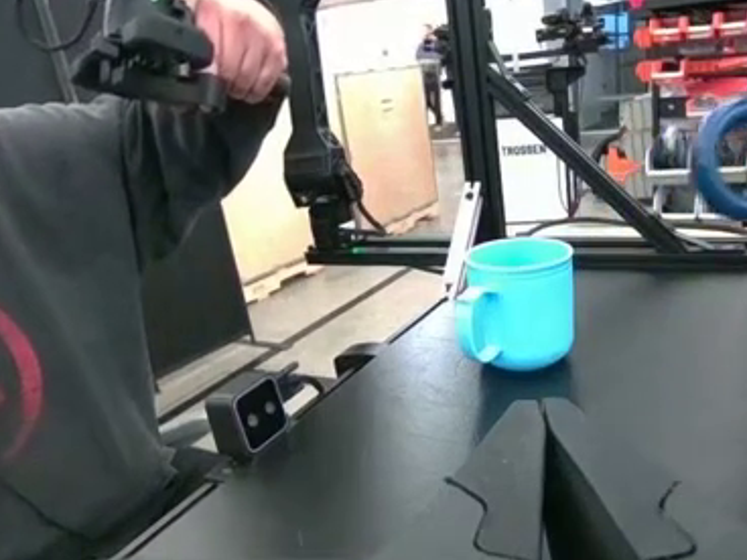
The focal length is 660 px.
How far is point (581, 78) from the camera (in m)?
3.54
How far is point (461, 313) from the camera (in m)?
0.51
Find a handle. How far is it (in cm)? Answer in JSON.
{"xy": [739, 114], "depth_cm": 37.6}
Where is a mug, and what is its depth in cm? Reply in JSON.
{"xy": [514, 309], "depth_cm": 50.5}
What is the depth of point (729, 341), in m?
0.54
